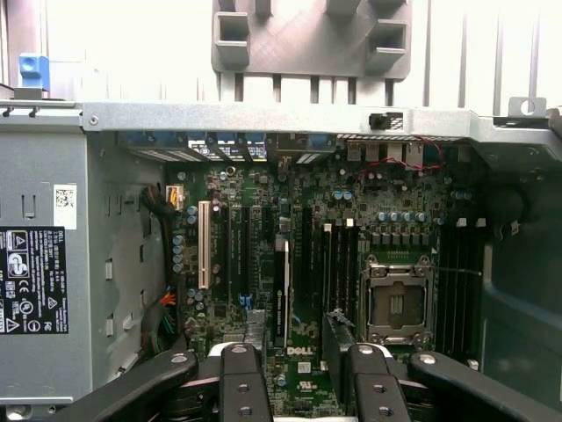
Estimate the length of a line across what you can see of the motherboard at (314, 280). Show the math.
Actual size ≈ 25.9 cm
Endpoints: (186, 291), (438, 271)
Size in pixels = sqrt((438 - 186)^2 + (291 - 271)^2) = 253 px
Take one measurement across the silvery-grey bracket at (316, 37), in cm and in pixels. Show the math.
Actual size ≈ 18.5 cm
Endpoints: (213, 35), (410, 39)
Size in pixels = sqrt((410 - 213)^2 + (39 - 35)^2) = 197 px
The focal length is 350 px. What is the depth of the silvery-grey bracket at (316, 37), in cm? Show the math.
Distance from the camera = focal length * actual size / size in pixels = 350 * 18.5 / 197 = 32.9 cm
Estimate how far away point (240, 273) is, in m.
0.351
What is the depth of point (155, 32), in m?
0.354
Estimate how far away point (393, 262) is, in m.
0.356
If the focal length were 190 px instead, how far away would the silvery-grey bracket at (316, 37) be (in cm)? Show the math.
Distance from the camera = focal length * actual size / size in pixels = 190 * 18.5 / 197 = 17.8 cm
